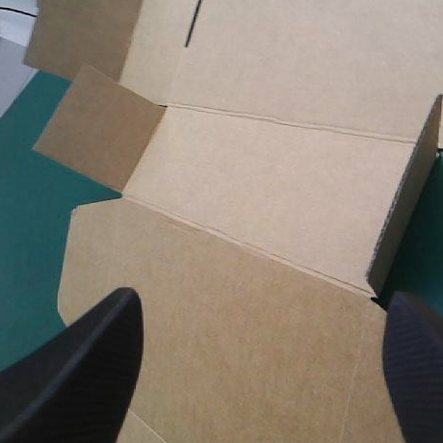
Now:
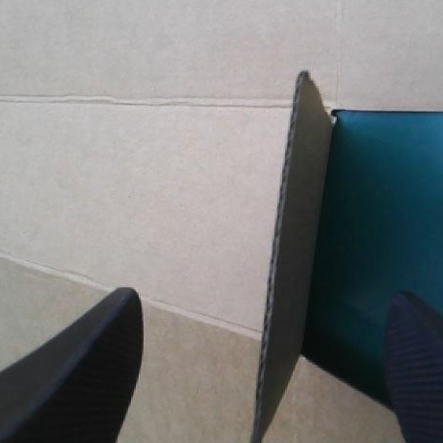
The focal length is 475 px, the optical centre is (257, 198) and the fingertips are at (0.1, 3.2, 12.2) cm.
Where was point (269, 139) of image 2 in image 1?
[387, 160]
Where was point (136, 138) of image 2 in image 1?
[287, 147]
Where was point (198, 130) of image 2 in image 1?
[335, 148]
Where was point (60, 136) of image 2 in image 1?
[229, 138]
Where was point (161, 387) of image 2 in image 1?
[255, 323]
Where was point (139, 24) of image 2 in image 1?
[312, 76]
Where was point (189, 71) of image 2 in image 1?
[339, 110]
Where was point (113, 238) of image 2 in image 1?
[251, 209]
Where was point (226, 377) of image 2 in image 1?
[312, 316]
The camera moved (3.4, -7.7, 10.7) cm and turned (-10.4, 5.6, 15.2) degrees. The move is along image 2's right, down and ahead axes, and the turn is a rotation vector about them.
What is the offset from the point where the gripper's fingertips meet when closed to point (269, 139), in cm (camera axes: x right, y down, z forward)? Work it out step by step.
Match in image 1: (387, 160)
Lens distortion: small
Corrected for the turn = (387, 160) rotated by (10.4, -5.6, -15.2) degrees = (316, 46)
Parallax in y = 46 − 139 = -93 px
Pixels from centre = 46 − 198 = -152 px
Depth = (focal length × move down − pixels from centre × move ahead) ÷ parallax = (475 × (-7.7) − (-152) × 10.7) ÷ (-93) = (-3657.5 − (-1626.4)) ÷ (-93) = -2031.1 ÷ (-93) = 21.8 cm
Right of the camera = (x − centre x) × depth ÷ focal length = (269 − 257) × 21.8 ÷ 475 = 0.6 cm
Down from the camera = (y − centre y) × depth ÷ focal length = (139 − 198) × 21.8 ÷ 475 = -2.7 cm
Offset = (right, down, depth) − fingertips = (0.6, -2.7, 21.8) − (0.1, 3.2, 12.2) = (0.5, -5.9, 9.6) cm
If I closed now, would that point be between the fingertips? no
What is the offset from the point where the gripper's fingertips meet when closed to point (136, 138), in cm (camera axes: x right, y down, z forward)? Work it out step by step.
Match in image 1: (287, 147)
Lens distortion: small
Corrected for the turn = (287, 147) rotated by (10.4, -5.6, -15.2) degrees = (215, 58)
Parallax in y = 58 − 138 = -80 px
Pixels from centre = 58 − 198 = -140 px
Depth = (focal length × move down − pixels from centre × move ahead) ÷ parallax = (475 × (-7.7) − (-140) × 10.7) ÷ (-80) = (-3657.5 − (-1498)) ÷ (-80) = -2159.5 ÷ (-80) = 27.0 cm
Right of the camera = (x − centre x) × depth ÷ focal length = (136 − 257) × 27.0 ÷ 475 = -6.9 cm
Down from the camera = (y − centre y) × depth ÷ focal length = (138 − 198) × 27.0 ÷ 475 = -3.4 cm
Offset = (right, down, depth) − fingertips = (-6.9, -3.4, 27.0) − (0.1, 3.2, 12.2) = (-7.0, -6.6, 14.8) cm
If I closed now, would that point be between the fingertips? no
